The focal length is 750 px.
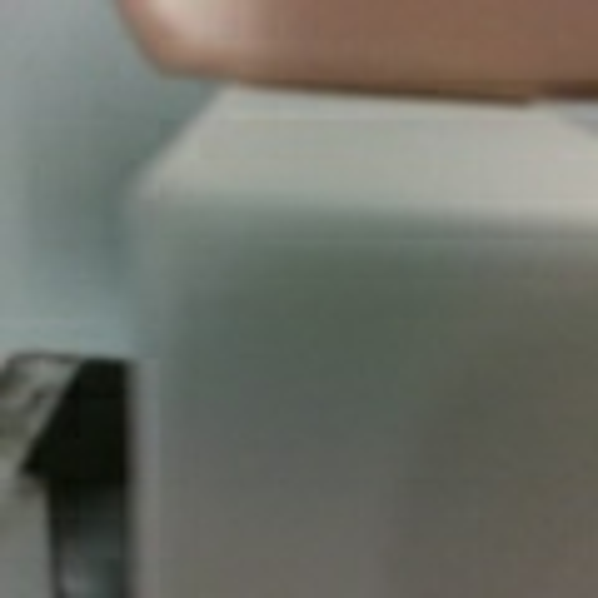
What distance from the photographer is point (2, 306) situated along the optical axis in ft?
0.57

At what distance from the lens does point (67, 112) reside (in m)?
0.16

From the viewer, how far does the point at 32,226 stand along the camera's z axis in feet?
0.55
